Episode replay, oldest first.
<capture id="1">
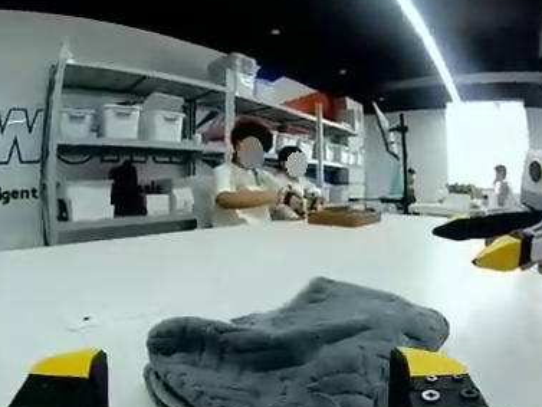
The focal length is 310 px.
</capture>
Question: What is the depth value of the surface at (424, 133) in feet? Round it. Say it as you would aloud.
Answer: Seventeen feet.

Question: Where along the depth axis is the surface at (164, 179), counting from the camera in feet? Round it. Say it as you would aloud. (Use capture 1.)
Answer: Nine feet.

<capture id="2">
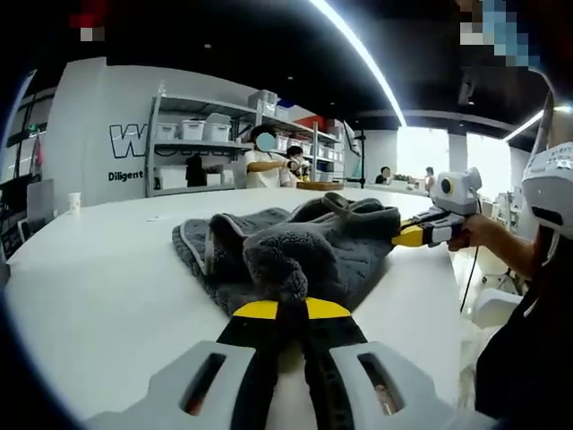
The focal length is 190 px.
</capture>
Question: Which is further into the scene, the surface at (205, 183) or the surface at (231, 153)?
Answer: The surface at (231, 153).

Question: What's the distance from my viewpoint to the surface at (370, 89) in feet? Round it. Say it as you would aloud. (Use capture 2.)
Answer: Ten feet.

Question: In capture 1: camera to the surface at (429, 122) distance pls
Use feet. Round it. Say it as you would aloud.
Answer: Seventeen feet.

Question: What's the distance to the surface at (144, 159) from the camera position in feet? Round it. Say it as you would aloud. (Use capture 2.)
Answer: Six feet.

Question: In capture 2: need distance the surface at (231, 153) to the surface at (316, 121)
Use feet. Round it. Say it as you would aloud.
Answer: Nine feet.

